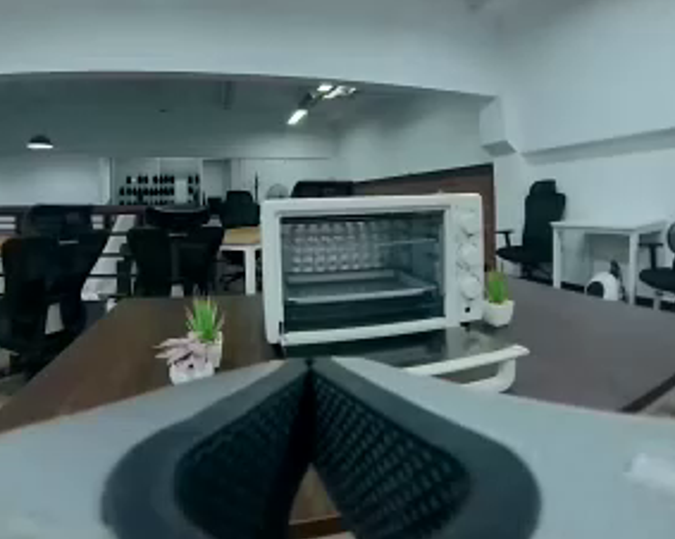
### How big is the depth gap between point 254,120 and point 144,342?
About 3.30 m

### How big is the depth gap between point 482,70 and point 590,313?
About 2.42 m

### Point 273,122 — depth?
About 4.04 m

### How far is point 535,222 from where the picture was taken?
About 3.38 m

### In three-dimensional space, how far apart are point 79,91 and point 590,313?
About 4.70 m

